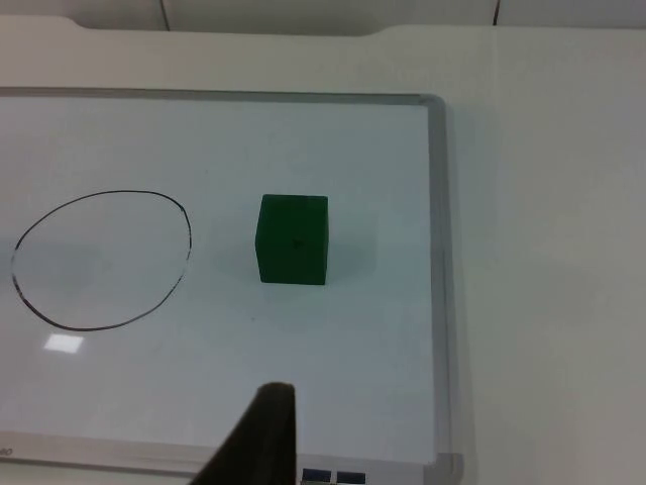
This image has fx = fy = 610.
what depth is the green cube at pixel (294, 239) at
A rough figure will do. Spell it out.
Forty-two centimetres.

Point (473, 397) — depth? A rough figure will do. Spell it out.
Forty centimetres.

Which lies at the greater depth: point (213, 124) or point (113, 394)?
Point (213, 124).

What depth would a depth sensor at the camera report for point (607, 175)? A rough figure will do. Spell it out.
Fifty-three centimetres.

